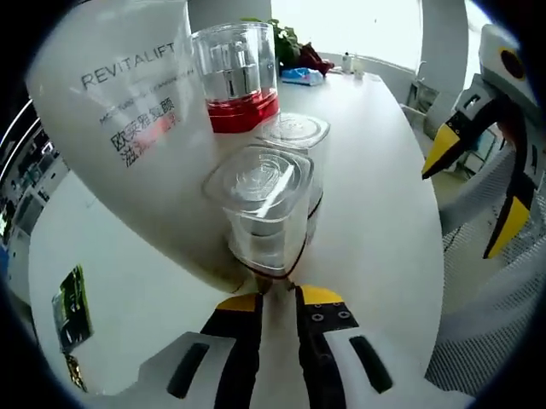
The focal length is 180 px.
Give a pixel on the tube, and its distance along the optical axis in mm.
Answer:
(128,145), 30 mm

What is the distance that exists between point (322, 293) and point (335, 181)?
16.2cm

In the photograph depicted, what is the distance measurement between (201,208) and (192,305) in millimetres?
122

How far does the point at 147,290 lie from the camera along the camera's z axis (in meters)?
0.134

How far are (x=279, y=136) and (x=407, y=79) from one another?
2327 millimetres

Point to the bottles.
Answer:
[260,204]

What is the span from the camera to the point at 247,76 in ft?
0.212

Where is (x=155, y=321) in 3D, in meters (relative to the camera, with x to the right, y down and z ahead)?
(-0.114, 0.110, 0.114)

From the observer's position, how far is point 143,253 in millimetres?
161

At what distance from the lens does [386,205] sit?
0.191 m

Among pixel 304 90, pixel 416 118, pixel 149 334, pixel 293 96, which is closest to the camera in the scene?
pixel 149 334

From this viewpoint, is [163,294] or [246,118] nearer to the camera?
[246,118]

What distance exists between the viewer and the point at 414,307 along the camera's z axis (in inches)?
4.40

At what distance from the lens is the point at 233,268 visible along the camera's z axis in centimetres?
9.6

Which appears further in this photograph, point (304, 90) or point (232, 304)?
point (304, 90)

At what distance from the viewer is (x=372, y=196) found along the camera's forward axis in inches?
7.94

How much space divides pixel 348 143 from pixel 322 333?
29.1 cm

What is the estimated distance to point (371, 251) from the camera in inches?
6.13

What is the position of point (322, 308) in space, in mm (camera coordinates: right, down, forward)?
(21, 49, 73)
